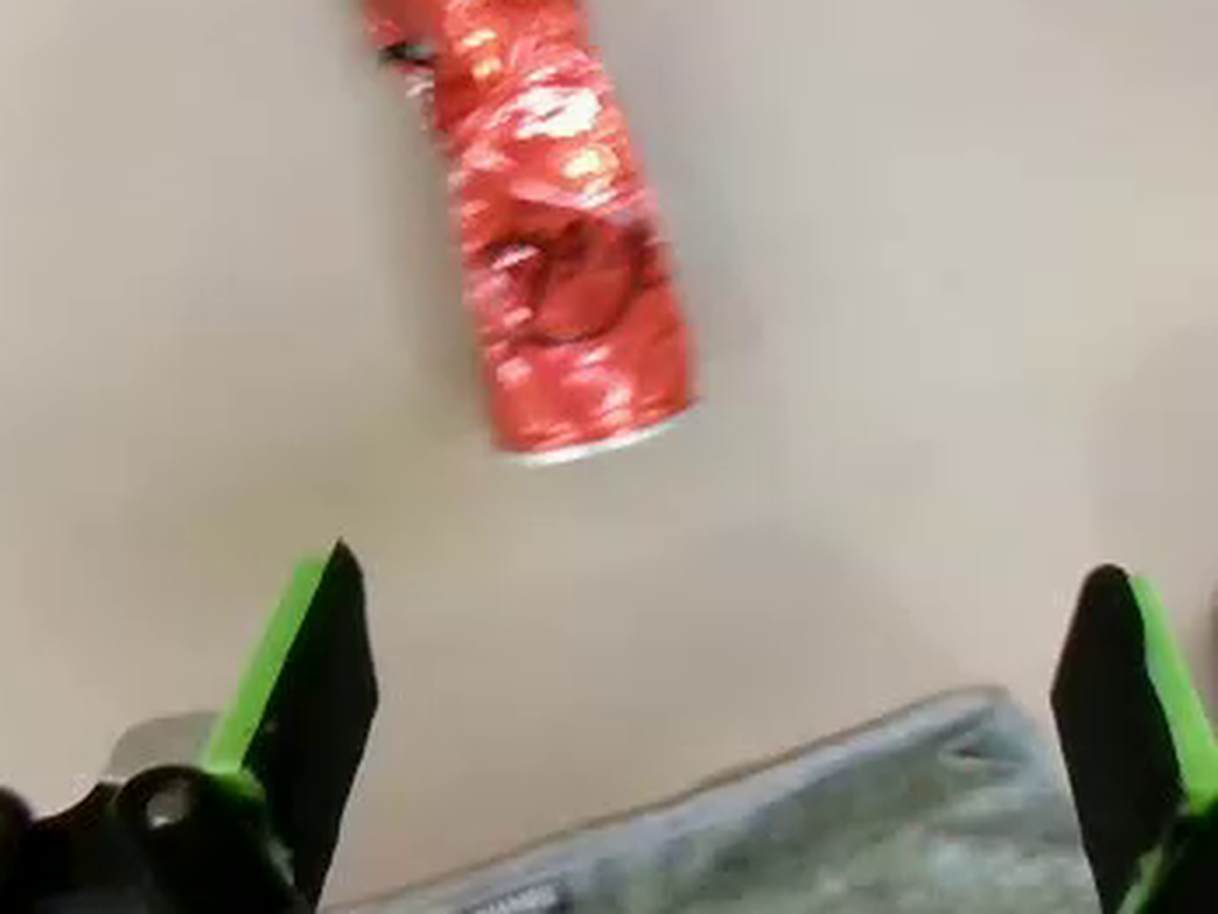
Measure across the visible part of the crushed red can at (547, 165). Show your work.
Physical span ~ 4.2 cm
Opposite edges: (450, 194), (628, 143)
Span in pixels = sqrt((628 - 450)**2 + (194 - 143)**2) = 185 px
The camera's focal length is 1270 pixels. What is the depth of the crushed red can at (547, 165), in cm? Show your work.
Depth = focal length * physical span / span in pixels = 1270 * 4.2 / 185 = 28.8 cm
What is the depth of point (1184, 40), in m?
0.346
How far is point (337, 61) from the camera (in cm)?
31.5
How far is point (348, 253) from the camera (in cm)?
32.0
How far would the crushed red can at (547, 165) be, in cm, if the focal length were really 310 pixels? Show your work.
Depth = focal length * physical span / span in pixels = 310 * 4.2 / 185 = 7.0 cm
